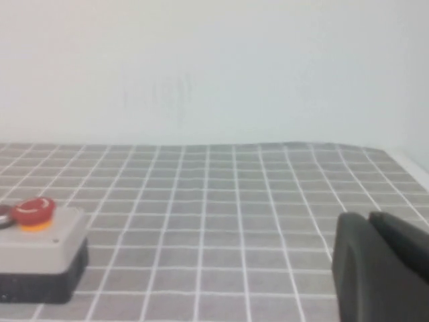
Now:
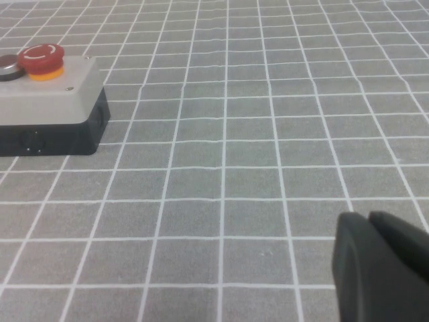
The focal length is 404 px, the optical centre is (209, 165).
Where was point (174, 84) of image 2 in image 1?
[153, 231]
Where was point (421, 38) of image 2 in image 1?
[379, 199]
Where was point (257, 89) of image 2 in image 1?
[230, 240]
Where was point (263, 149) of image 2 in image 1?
[234, 304]
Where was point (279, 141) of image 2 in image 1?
[249, 295]
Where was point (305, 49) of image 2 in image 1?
[274, 203]
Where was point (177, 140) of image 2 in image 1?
[151, 290]
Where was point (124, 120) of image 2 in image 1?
[101, 267]
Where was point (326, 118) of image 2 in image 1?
[294, 273]
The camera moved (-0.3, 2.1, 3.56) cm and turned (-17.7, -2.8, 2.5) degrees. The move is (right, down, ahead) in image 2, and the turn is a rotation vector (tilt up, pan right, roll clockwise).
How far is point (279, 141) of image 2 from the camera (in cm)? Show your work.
Match in image 1: (249, 295)
Lens distortion: small
With the camera's turn undone = (249, 295) rotated by (17.7, 2.8, -2.5) degrees = (270, 164)
Parallax in y = 164 − 141 = 23 px
Pixels from centre = 164 − 165 = -1 px
Depth = (focal length × move down − pixels from centre × move ahead) ÷ parallax = (404 × 2.1 − (-1) × 3.56) ÷ 23 = (848.4 − (-3.56)) ÷ 23 = 851.96 ÷ 23 = 37.0 cm
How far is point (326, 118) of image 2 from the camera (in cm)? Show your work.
Match in image 1: (294, 273)
Lens distortion: small
With the camera's turn undone = (294, 273) rotated by (17.7, 2.8, -2.5) degrees = (314, 142)
Parallax in y = 142 − 118 = 24 px
Pixels from centre = 142 − 165 = -23 px
Depth = (focal length × move down − pixels from centre × move ahead) ÷ parallax = (404 × 2.1 − (-23) × 3.56) ÷ 24 = (848.4 − (-81.88)) ÷ 24 = 930.28 ÷ 24 = 38.8 cm
